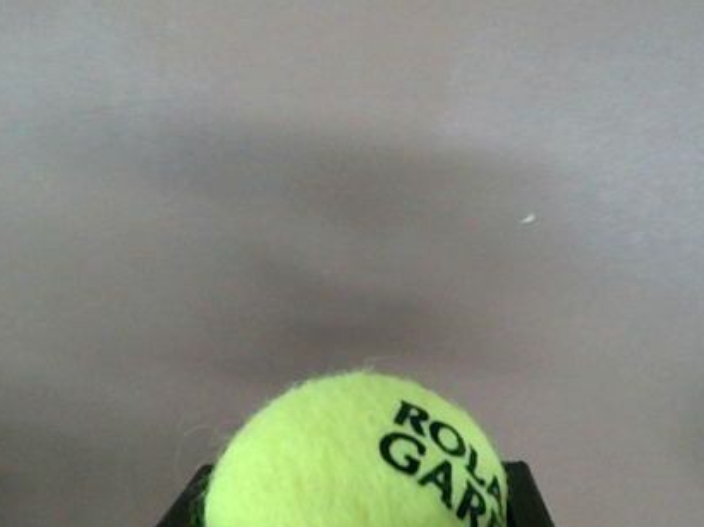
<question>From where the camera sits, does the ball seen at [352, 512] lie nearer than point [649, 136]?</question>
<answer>yes</answer>
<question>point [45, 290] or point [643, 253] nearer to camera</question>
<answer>point [643, 253]</answer>
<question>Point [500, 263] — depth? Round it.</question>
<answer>~33 cm</answer>
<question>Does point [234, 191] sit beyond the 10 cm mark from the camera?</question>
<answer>yes</answer>
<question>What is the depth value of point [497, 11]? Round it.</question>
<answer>~31 cm</answer>
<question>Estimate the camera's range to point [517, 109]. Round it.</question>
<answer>~31 cm</answer>
